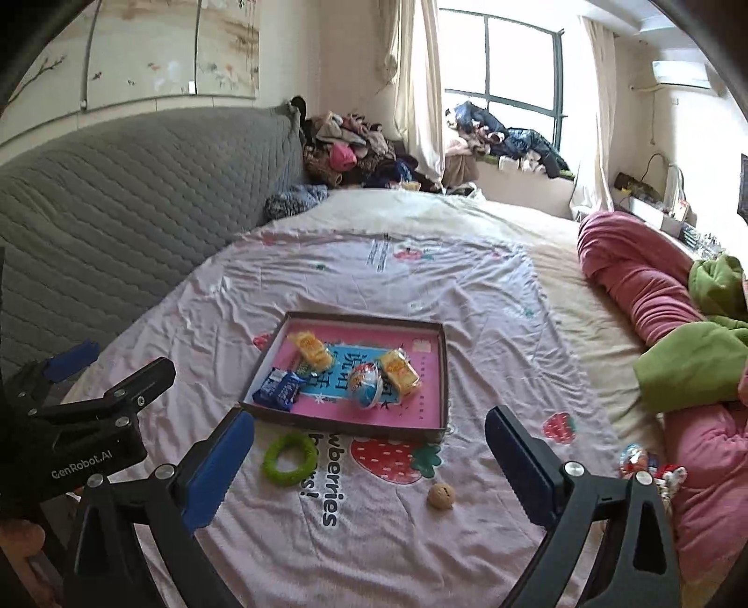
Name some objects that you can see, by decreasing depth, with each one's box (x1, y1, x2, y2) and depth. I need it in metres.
- clothes pile: [444, 101, 573, 187], 2.124 m
- clothes pile: [291, 97, 442, 193], 1.546 m
- yellow wrapped snack: [288, 331, 334, 372], 0.465 m
- yellow wrapped snack: [379, 349, 420, 398], 0.439 m
- pink shallow box: [242, 312, 448, 442], 0.414 m
- blue snack packet: [252, 368, 306, 412], 0.406 m
- round candy egg: [347, 362, 383, 409], 0.383 m
- green ring: [261, 433, 318, 486], 0.312 m

